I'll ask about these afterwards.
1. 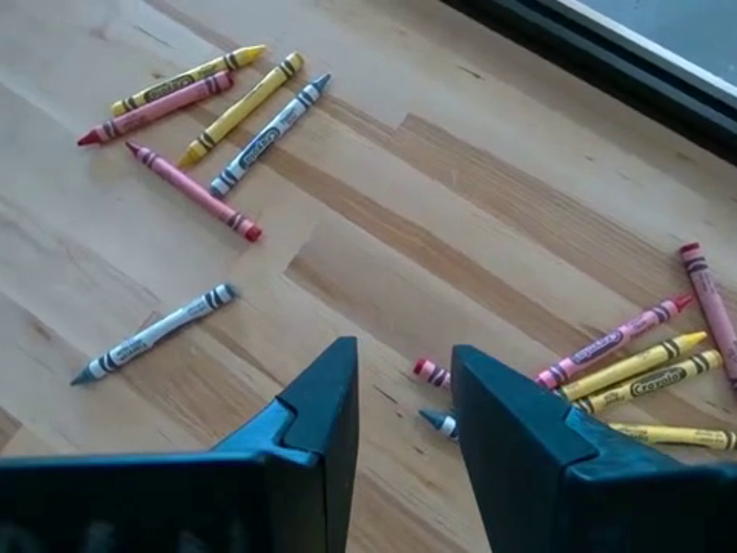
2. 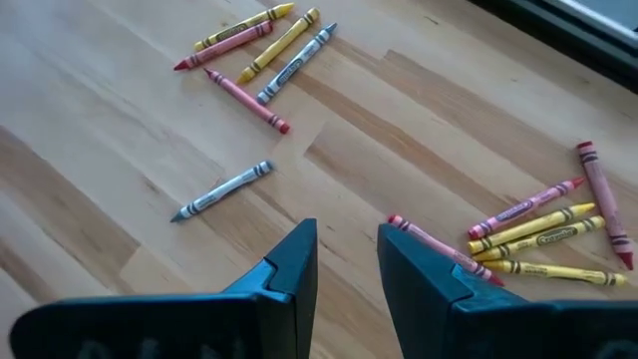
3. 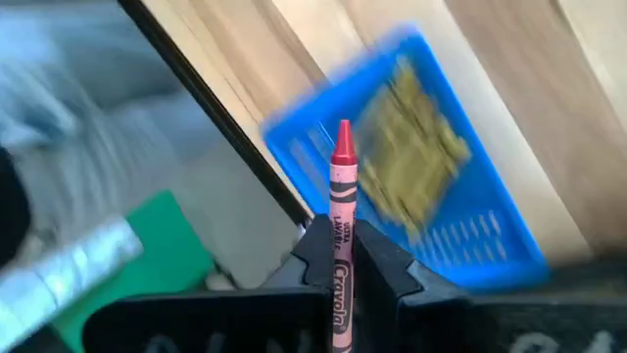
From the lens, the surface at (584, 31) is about 17 cm away.
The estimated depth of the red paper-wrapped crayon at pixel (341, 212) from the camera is 9 cm.
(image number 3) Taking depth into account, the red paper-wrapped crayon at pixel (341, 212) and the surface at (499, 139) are 16 cm apart.
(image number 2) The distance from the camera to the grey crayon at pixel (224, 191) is 25 cm.
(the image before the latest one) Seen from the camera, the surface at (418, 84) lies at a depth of 26 cm.
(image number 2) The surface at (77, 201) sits 27 cm from the camera.
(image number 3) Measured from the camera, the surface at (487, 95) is 20 cm away.
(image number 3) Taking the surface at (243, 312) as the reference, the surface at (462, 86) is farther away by 17 cm.
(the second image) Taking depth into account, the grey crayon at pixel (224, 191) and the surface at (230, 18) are 15 cm apart.
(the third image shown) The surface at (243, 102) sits 27 cm from the camera.
